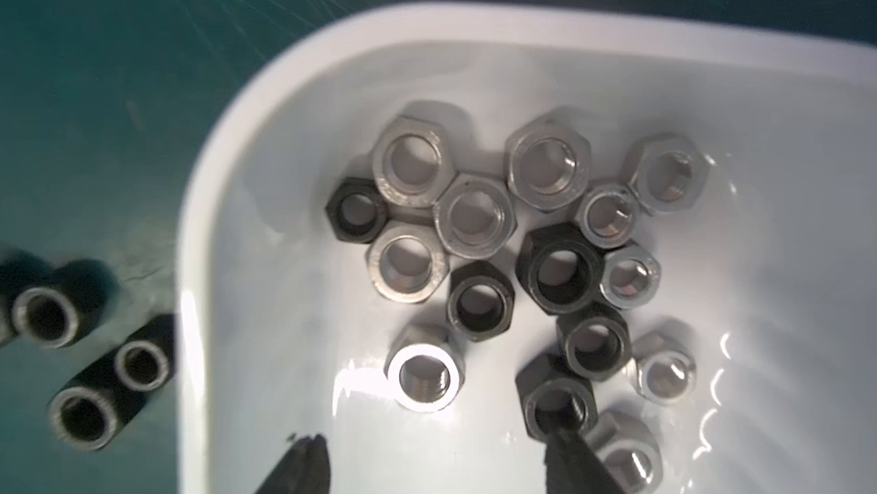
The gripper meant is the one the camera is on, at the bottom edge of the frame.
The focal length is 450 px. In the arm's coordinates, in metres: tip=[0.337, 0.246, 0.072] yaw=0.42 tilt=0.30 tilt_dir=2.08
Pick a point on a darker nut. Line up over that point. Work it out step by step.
Darker nut: at (482, 296)
Spot straight below the gripper: (431, 363)
Gap right in the image: about 0.017 m
Gap up in the image: about 0.021 m
Image right, in the arm's axes = (cos(yaw), sin(yaw)) = (cos(0.42), sin(0.42)) = (0.913, 0.408)
Image up, in the arm's axes = (-sin(yaw), cos(yaw)) = (-0.408, 0.913)
Move = gap right * image right + gap up * image up = 0.017 * (0.913, 0.408) + 0.021 * (-0.408, 0.913) = (0.007, 0.026) m
Target = tip + move = (0.337, 0.246) + (0.007, 0.026) = (0.344, 0.272) m
Length of the move = sqrt(0.007^2 + 0.026^2) = 0.027 m
Lined up already (within 0.02 m)? 0.027 >= 0.02, so no
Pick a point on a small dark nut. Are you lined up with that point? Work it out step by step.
Small dark nut: at (357, 206)
Spot straight below the gripper: (431, 363)
Gap right in the image: about -0.023 m
Gap up in the image: about 0.047 m
Image right, in the arm's axes = (cos(yaw), sin(yaw)) = (cos(0.42), sin(0.42)) = (0.913, 0.408)
Image up, in the arm's axes = (-sin(yaw), cos(yaw)) = (-0.408, 0.913)
Move = gap right * image right + gap up * image up = -0.023 * (0.913, 0.408) + 0.047 * (-0.408, 0.913) = (-0.040, 0.034) m
Target = tip + move = (0.337, 0.246) + (-0.040, 0.034) = (0.297, 0.280) m
Length of the move = sqrt((-0.040)^2 + 0.034^2) = 0.052 m
Lined up (within 0.02 m)? 0.052 >= 0.02, so no
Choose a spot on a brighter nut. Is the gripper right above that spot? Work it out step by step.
Brighter nut: at (410, 156)
Spot straight below the gripper: (431, 363)
Gap right in the image: about -0.006 m
Gap up in the image: about 0.063 m
Image right, in the arm's axes = (cos(yaw), sin(yaw)) = (cos(0.42), sin(0.42)) = (0.913, 0.408)
Image up, in the arm's axes = (-sin(yaw), cos(yaw)) = (-0.408, 0.913)
Move = gap right * image right + gap up * image up = -0.006 * (0.913, 0.408) + 0.063 * (-0.408, 0.913) = (-0.031, 0.055) m
Target = tip + move = (0.337, 0.246) + (-0.031, 0.055) = (0.306, 0.301) m
Length of the move = sqrt((-0.031)^2 + 0.055^2) = 0.063 m
Lined up (within 0.02 m)? 0.063 >= 0.02, so no
